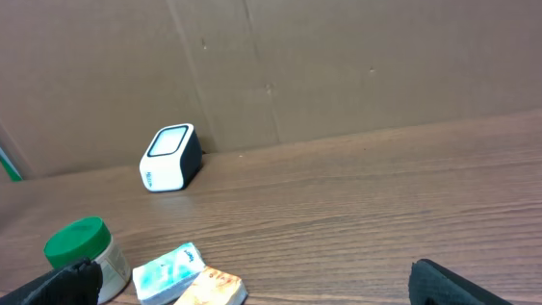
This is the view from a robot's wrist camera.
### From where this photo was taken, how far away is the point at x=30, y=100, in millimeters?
approx. 761 millimeters

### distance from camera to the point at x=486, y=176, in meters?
approx. 0.406 meters

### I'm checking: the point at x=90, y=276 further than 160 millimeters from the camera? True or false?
false

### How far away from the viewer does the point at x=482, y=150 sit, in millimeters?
approx. 460 millimeters

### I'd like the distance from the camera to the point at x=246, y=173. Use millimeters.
approx. 576 millimeters

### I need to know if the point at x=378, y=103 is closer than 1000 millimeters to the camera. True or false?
true

